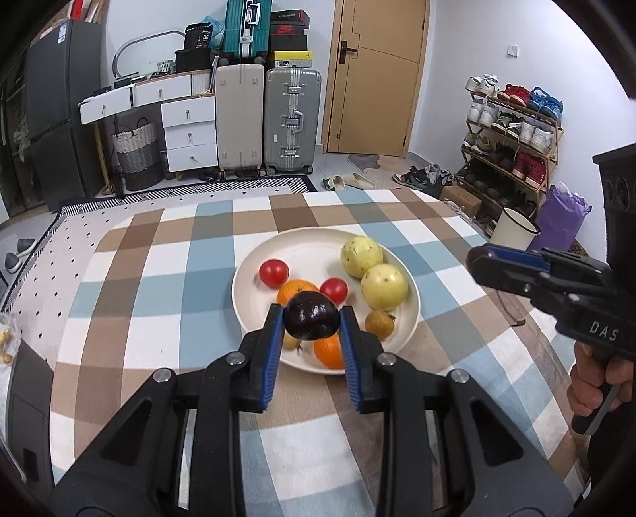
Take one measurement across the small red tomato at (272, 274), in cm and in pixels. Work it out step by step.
Actual size ≈ 3.0 cm
Opposite edges: (265, 284), (282, 262)
Size in the image = √((282 − 265)² + (284 − 262)²) = 28 px
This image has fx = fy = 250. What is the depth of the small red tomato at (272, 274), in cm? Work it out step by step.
Distance from the camera = focal length × actual size ÷ size in the image = 250 × 3.0 ÷ 28 = 26.8 cm
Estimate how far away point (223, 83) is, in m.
1.16
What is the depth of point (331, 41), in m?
1.50
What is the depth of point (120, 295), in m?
0.23
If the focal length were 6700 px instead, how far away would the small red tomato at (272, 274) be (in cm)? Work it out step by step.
Distance from the camera = focal length × actual size ÷ size in the image = 6700 × 3.0 ÷ 28 = 717.9 cm
